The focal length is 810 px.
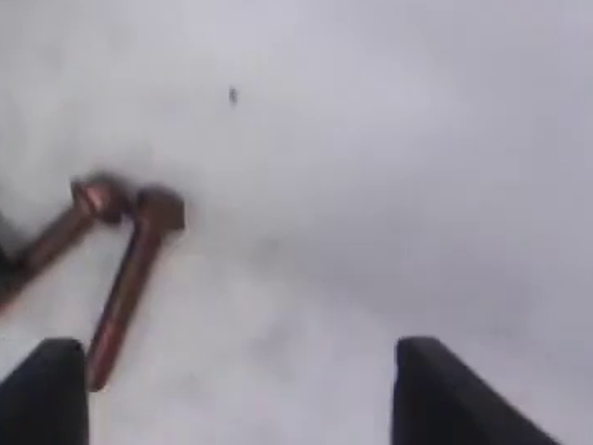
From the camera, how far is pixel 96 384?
0.937ft

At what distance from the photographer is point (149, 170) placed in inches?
10.95

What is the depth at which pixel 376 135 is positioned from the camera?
11.36 inches

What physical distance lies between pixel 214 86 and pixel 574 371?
17.2 centimetres

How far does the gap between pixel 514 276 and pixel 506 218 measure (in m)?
0.022

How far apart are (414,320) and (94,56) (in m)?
0.149

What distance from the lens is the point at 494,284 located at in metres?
0.305

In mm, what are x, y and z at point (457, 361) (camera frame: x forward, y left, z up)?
(107, -21, -18)

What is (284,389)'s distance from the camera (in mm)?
300

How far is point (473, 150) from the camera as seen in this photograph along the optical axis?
0.295 metres

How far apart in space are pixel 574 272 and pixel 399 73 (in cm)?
10.0

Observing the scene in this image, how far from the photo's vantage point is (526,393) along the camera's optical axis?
316 millimetres

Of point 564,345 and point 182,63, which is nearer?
point 182,63

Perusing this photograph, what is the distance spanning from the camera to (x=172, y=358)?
0.957 feet

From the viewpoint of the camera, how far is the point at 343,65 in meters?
0.282

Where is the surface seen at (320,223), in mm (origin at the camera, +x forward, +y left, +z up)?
(291, -9, 0)

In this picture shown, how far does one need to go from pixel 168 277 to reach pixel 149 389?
0.137 feet

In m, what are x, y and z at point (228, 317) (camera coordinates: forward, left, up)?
(0.292, 0.025, -0.034)

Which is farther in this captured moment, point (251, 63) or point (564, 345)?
point (564, 345)

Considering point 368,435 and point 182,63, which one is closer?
point 182,63

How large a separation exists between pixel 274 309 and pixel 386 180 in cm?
6.2
